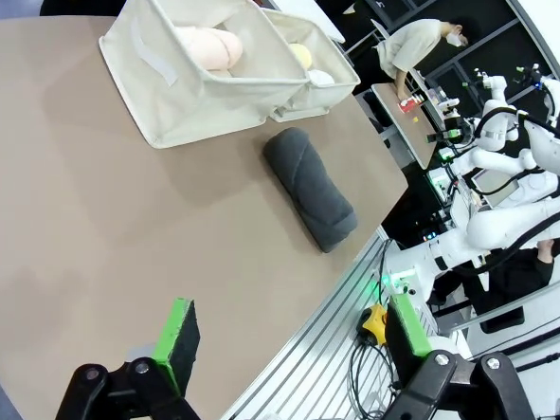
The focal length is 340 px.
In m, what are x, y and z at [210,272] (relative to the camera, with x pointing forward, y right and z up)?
(0.418, -0.086, -0.078)

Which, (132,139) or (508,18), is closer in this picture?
(132,139)

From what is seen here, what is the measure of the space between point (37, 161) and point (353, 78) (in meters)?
0.753

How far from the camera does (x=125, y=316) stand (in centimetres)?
31.6

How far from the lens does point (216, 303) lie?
0.402 m

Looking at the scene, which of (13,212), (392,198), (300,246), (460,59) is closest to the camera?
(13,212)

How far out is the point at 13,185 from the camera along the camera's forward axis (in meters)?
0.280

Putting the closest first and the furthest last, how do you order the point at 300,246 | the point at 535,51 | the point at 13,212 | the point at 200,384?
the point at 13,212 → the point at 200,384 → the point at 300,246 → the point at 535,51

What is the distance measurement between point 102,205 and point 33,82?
195mm

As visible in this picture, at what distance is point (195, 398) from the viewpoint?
1.064 ft

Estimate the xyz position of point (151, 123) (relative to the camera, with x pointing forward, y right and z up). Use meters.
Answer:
(0.430, -0.173, 0.115)

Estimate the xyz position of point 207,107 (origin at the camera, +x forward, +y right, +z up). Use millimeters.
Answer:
(429, -94, 133)

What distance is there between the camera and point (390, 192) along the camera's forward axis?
0.965 m

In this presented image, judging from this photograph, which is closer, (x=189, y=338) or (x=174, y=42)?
(x=189, y=338)

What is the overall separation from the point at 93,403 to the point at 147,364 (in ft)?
0.074

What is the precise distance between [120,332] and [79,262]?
0.082m

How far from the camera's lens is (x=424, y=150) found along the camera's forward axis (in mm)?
2059

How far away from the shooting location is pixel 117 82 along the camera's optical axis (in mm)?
431

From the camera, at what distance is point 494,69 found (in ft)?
11.412

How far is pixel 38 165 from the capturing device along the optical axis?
30.9 centimetres

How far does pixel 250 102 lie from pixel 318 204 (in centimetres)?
19.7

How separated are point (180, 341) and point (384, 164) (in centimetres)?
100.4

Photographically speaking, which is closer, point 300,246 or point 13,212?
point 13,212
